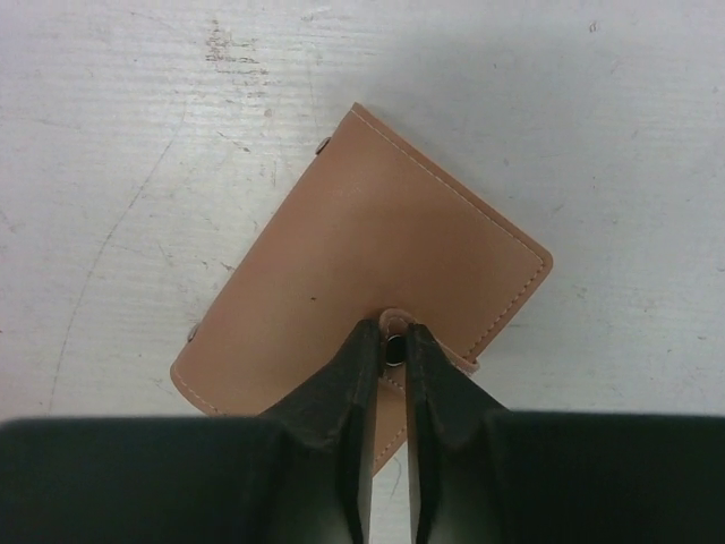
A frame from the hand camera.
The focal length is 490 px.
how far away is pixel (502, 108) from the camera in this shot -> I'd estimate 0.147 metres.
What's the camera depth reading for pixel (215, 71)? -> Roughly 0.149 metres.
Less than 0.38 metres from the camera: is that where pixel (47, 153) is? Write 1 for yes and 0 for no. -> 1
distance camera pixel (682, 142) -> Roughly 0.147 metres.
